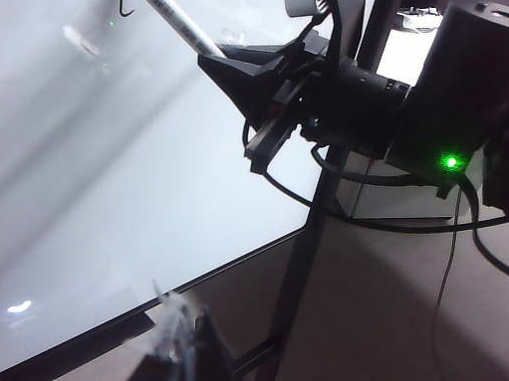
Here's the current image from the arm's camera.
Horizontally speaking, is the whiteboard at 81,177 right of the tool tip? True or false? False.
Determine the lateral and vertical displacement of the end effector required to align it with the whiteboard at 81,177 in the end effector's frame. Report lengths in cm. Move the gripper 14.4 centimetres to the left and 16.5 centimetres down.
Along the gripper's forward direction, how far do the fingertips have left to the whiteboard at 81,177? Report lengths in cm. Looks like 30.6 centimetres.
